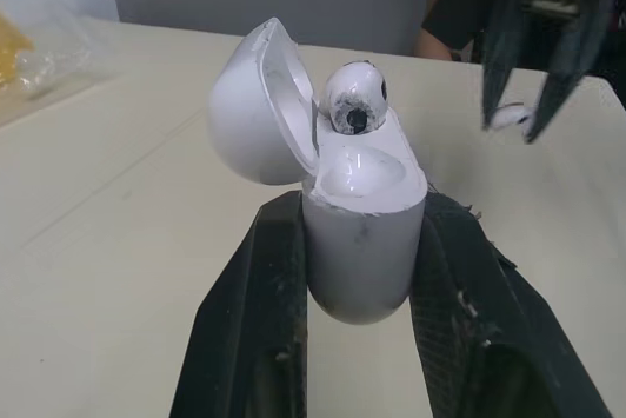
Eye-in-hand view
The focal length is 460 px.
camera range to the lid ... 7.0 cm.
